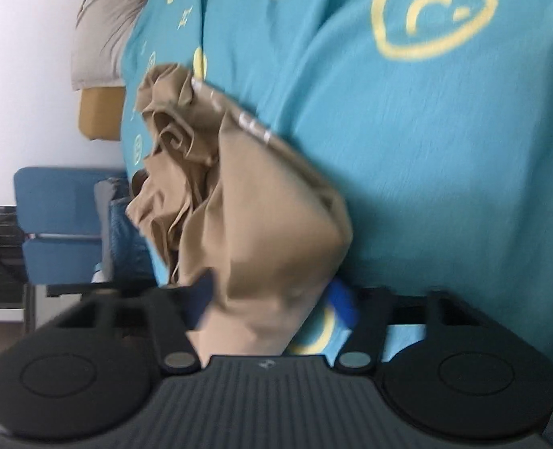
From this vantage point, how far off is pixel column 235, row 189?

Roughly 149 mm.

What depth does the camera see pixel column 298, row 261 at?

About 126 mm.

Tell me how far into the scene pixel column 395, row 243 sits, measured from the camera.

It's about 133 mm away.

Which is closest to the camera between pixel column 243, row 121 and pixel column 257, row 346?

Closer: pixel column 257, row 346

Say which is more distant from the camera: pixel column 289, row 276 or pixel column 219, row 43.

Pixel column 219, row 43 is the farther one.

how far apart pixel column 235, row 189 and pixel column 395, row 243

Just about 83 mm.

